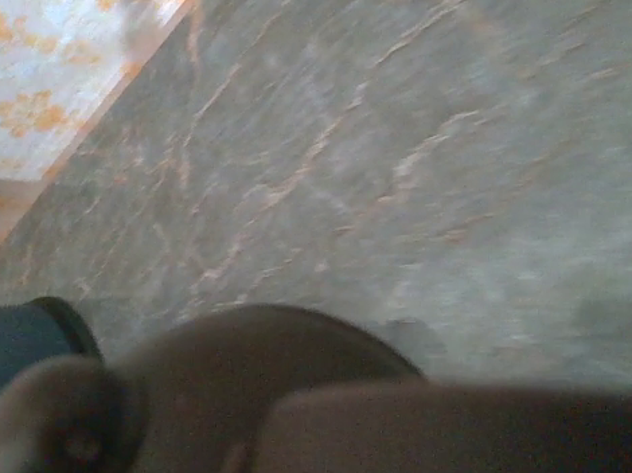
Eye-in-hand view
- distant one of the spot at pixel (x=432, y=137), the spot at pixel (x=8, y=163): The spot at pixel (x=8, y=163).
- the spot at pixel (x=63, y=286) camera range: 0.385m.
- the spot at pixel (x=543, y=293) depth value: 0.165m.
- the spot at pixel (x=210, y=120) depth value: 0.271m.
- distance from camera to the spot at pixel (x=603, y=96): 0.154m.
- lens-to-spot at pixel (x=86, y=204) distance: 0.363m.
